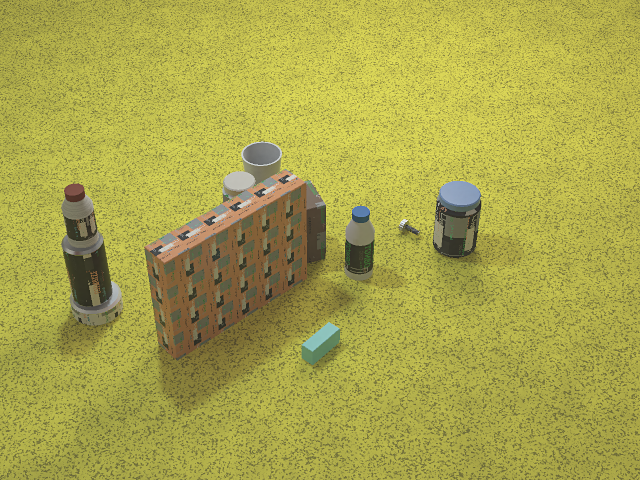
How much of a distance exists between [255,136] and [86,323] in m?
0.597

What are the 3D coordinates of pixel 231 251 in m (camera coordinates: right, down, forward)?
(-0.138, 0.018, 1.622)

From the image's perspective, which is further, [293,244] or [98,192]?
[98,192]

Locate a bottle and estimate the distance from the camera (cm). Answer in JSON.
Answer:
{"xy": [79, 217], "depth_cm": 159.3}

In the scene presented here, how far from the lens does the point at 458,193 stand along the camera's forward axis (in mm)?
1794

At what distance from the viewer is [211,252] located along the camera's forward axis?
62.56 inches

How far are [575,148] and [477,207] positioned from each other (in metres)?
0.414

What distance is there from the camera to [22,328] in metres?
1.719

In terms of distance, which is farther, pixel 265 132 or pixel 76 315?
pixel 265 132

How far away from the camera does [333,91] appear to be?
7.400 ft

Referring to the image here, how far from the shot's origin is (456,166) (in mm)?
2054

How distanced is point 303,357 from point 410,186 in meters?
0.492

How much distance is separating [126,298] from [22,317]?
0.174m

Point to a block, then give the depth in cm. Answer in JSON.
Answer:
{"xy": [320, 343], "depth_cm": 165.0}

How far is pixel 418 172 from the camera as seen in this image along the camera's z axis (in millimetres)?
2039

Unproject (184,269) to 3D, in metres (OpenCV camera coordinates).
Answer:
(-0.204, 0.044, 1.564)

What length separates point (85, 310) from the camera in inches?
66.99

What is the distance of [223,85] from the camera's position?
2.272 metres

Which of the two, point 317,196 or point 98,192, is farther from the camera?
point 98,192
